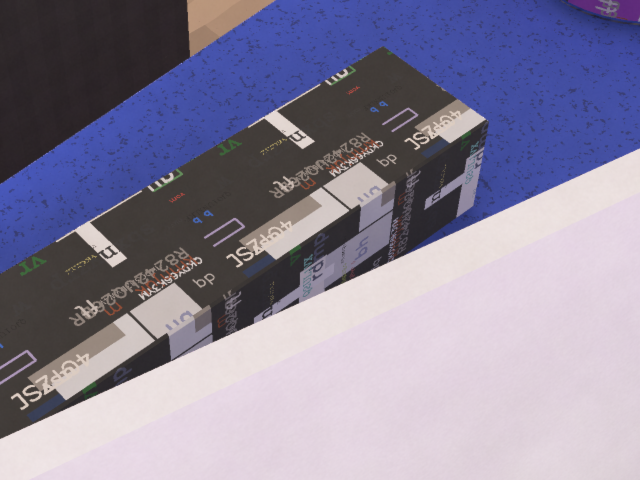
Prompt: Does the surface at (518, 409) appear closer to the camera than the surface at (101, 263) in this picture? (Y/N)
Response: Y

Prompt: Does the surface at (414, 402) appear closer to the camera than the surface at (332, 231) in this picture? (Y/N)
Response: Y

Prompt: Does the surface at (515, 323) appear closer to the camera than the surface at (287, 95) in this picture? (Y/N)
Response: Y

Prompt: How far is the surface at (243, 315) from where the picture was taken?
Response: 13.5in

